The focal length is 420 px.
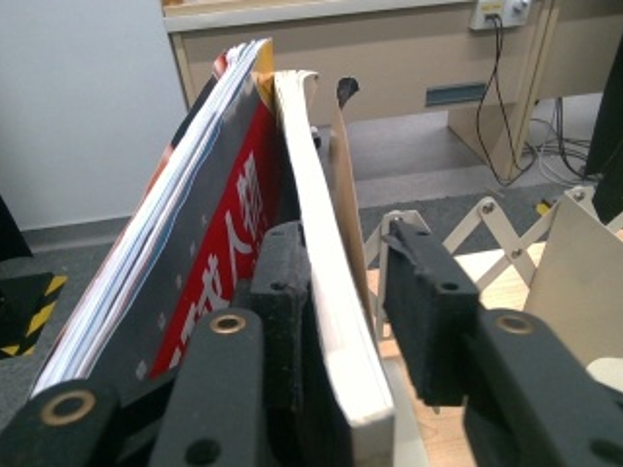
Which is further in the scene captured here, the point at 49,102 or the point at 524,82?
the point at 524,82

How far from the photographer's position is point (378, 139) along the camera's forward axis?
6.760ft

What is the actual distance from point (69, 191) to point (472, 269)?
1.463 m

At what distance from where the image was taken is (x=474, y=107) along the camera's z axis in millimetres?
1645

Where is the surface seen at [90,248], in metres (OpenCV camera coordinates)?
(-0.829, 0.055, 1.560)

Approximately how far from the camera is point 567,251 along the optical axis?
310 millimetres

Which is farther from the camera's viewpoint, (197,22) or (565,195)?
(197,22)

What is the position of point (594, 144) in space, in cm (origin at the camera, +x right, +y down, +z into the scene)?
(90.9, -28.5, 136.5)

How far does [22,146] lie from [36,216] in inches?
11.30

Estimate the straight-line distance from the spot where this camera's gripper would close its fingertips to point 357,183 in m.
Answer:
1.680

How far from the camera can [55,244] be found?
1.566m

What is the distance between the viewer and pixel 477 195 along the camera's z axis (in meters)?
1.650

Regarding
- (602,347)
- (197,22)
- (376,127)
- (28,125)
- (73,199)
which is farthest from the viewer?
(376,127)

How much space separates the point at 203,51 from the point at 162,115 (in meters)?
0.248

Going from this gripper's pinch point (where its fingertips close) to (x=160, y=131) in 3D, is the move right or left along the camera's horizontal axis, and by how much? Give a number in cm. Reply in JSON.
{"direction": "left", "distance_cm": 50.9}

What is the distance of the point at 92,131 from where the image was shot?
1356 millimetres

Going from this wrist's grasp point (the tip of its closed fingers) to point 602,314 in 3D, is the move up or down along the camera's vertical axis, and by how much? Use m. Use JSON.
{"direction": "down", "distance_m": 0.047}

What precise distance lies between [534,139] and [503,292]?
1663 millimetres

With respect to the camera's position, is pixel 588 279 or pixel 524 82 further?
pixel 524 82

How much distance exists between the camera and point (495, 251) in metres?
0.485

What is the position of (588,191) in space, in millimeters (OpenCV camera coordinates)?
(201, -30, 309)

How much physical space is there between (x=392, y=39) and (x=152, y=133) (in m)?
0.832

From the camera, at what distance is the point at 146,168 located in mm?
1466

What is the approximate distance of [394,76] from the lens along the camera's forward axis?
4.634ft

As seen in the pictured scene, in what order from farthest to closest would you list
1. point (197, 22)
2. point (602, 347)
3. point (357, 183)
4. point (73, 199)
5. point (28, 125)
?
1. point (357, 183)
2. point (73, 199)
3. point (28, 125)
4. point (197, 22)
5. point (602, 347)

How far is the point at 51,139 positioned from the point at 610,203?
1858 mm

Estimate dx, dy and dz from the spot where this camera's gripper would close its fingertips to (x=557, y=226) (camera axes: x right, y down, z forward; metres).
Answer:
(0.175, -0.013, 0.201)
